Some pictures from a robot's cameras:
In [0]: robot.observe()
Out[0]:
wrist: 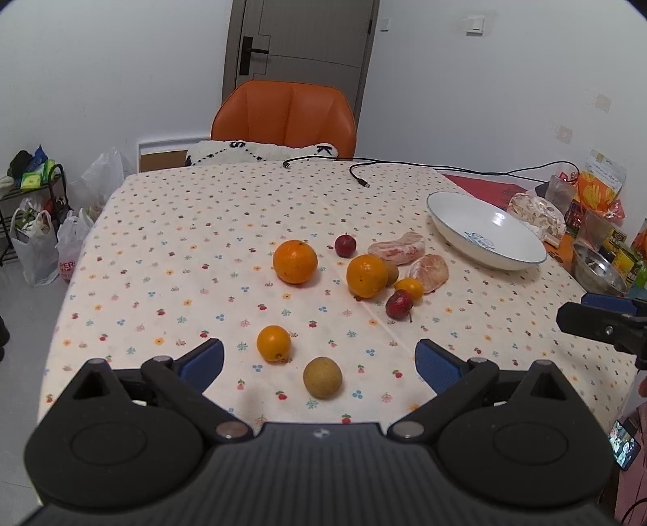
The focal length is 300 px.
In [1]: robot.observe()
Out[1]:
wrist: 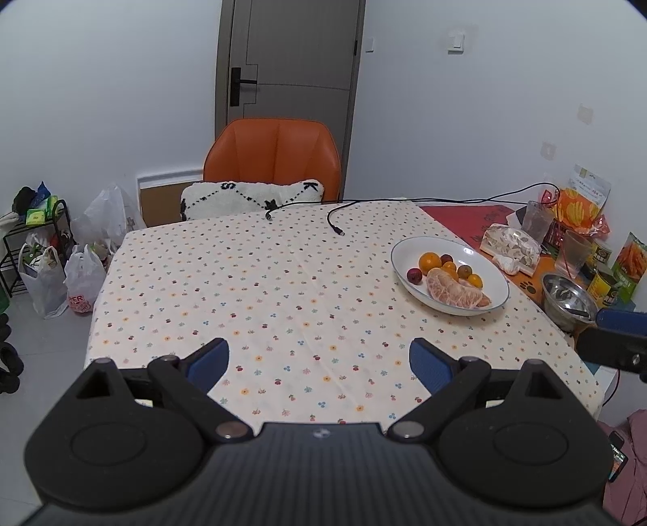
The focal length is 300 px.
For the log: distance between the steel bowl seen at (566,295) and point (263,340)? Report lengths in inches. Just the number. 21.9
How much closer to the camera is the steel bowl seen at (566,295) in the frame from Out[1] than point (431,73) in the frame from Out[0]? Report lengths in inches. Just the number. 28.8
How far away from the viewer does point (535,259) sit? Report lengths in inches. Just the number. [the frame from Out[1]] 20.1
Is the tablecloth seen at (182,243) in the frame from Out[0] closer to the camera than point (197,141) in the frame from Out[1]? Yes
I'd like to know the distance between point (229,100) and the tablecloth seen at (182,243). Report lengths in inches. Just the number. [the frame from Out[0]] 30.9
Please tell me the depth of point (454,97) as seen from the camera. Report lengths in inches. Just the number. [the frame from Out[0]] 43.1
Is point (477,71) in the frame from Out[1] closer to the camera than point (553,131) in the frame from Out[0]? No
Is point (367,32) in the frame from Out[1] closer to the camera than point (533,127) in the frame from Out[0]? No
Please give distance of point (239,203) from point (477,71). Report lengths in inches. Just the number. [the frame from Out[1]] 42.3
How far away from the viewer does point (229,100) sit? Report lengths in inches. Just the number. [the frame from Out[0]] 34.0
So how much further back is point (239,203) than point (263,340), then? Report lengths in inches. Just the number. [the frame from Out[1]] 22.4
